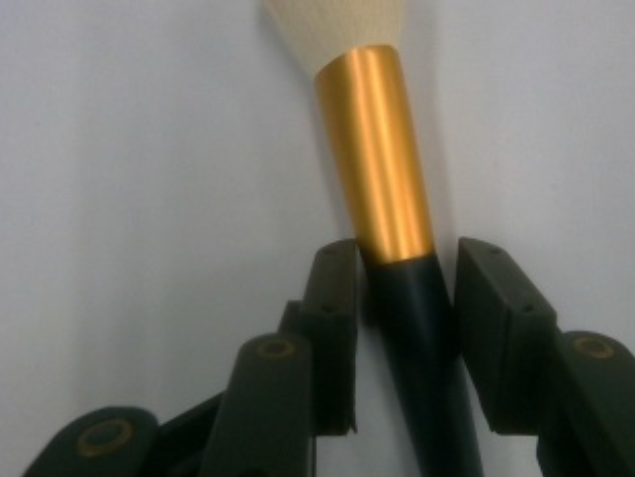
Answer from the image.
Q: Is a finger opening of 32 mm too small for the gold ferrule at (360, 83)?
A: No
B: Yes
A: A
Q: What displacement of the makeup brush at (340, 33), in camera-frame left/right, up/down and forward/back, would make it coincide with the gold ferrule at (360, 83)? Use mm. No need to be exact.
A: right by 4 mm; down by 10 mm; back by 0 mm
